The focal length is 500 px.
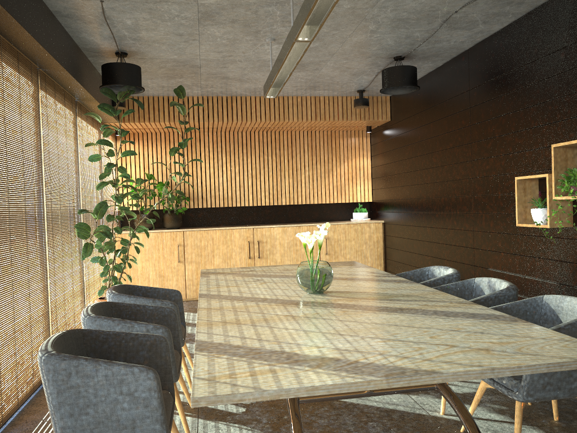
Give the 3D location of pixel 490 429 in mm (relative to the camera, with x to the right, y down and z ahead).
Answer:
(1412, 1491, 3492)

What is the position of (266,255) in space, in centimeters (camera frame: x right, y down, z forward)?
(-39, 70, 907)

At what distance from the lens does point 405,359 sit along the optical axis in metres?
2.18

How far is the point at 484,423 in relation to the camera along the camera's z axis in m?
3.59

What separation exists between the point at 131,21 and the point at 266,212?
5.39 metres

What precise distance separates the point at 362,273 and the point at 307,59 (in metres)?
3.04

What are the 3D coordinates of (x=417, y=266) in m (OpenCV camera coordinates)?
(2.06, 0.80, 8.01)

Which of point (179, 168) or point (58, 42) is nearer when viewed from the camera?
point (58, 42)

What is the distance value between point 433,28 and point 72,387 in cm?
493

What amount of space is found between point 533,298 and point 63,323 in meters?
4.64

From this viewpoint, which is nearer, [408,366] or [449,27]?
[408,366]

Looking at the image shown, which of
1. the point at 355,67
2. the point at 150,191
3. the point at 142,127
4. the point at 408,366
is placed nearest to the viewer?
the point at 408,366

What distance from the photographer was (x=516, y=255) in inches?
213

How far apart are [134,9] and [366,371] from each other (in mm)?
4055

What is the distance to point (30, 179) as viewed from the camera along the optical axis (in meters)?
4.59

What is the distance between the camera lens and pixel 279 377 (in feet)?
6.58

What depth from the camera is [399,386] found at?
6.42 ft

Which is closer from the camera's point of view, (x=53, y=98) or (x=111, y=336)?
(x=111, y=336)

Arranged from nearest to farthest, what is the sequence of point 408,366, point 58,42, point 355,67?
point 408,366 → point 58,42 → point 355,67

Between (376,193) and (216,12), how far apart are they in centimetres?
573

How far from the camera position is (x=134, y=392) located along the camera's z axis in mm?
2501

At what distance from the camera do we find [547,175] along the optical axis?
4.53 m

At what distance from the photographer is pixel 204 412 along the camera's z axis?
3963 millimetres
